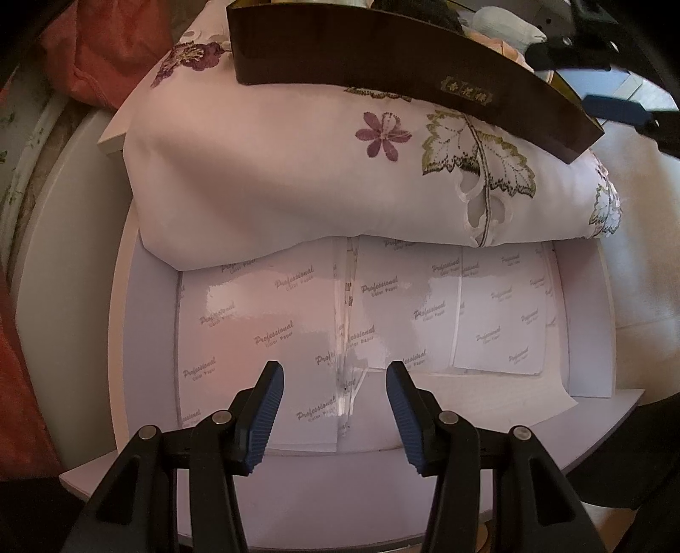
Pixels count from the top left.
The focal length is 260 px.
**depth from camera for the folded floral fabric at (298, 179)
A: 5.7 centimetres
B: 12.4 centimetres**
B

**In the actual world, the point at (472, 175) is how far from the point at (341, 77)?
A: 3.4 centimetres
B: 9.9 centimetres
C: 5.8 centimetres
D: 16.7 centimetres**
B

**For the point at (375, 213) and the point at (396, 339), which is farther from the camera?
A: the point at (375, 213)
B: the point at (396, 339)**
B

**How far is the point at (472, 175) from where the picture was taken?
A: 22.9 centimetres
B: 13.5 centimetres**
B

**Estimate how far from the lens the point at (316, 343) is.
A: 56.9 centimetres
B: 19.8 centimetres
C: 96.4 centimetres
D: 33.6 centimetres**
B

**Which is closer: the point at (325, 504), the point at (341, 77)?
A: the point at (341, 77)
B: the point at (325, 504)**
A

